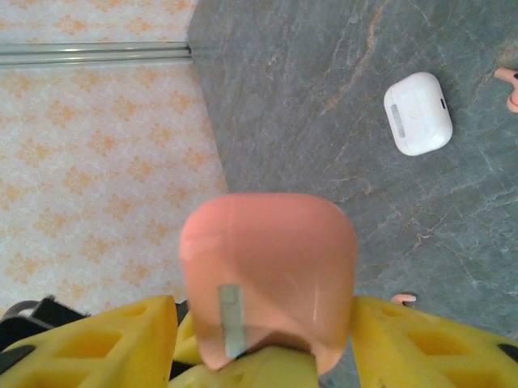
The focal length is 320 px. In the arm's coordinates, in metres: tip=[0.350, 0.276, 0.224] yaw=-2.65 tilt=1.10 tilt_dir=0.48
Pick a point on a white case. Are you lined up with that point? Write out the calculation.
White case: at (414, 101)
Going straight down, the gripper lands at: (263, 310)
Gap right in the image ≈ -0.099 m, after correcting for the viewing angle (in raw pixels, the point is right of the landing spot)
Gap up in the image ≈ 0.033 m
Image right, in the arm's axes = (cos(yaw), sin(yaw)) = (cos(-2.65), sin(-2.65)) = (-0.882, -0.472)
Image up, in the arm's axes = (-sin(yaw), cos(yaw)) = (0.472, -0.882)
Move = gap right × image right + gap up × image up = -0.099 × (-0.882, -0.472) + 0.033 × (0.472, -0.882) = (0.103, 0.018) m
Goal = tip + move = (0.350, 0.276) + (0.103, 0.018) = (0.453, 0.294) m
Distance to move = √(0.103² + 0.018²) = 0.105 m
Lined up (within 0.02 m)? 0.105 ≥ 0.02, so no
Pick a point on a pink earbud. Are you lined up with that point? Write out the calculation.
Pink earbud: at (506, 74)
Going straight down, the gripper lands at: (263, 310)
Gap right in the image ≈ -0.050 m, after correcting for the viewing angle (in raw pixels, the point is right of the landing spot)
Gap up in the image ≈ 0.055 m
Image right, in the arm's axes = (cos(yaw), sin(yaw)) = (cos(-2.65), sin(-2.65)) = (-0.882, -0.472)
Image up, in the arm's axes = (-sin(yaw), cos(yaw)) = (0.472, -0.882)
Move = gap right × image right + gap up × image up = -0.050 × (-0.882, -0.472) + 0.055 × (0.472, -0.882) = (0.070, -0.025) m
Goal = tip + move = (0.350, 0.276) + (0.070, -0.025) = (0.420, 0.251) m
Distance to move = √(0.070² + (-0.025)²) = 0.074 m
Lined up (within 0.02 m)? 0.074 ≥ 0.02, so no
